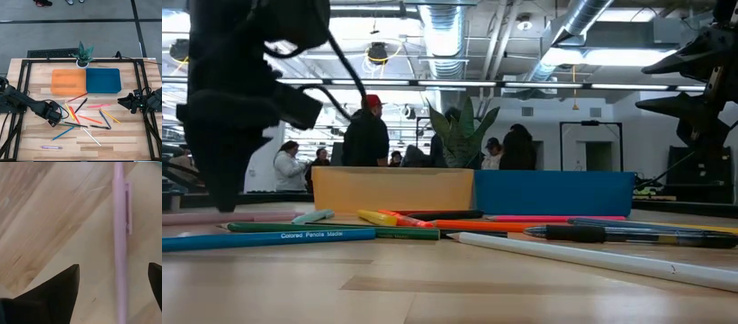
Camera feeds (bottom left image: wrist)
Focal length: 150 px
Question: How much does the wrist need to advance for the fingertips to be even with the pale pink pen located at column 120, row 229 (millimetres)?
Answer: 12

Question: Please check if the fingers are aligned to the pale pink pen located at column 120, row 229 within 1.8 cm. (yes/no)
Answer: no

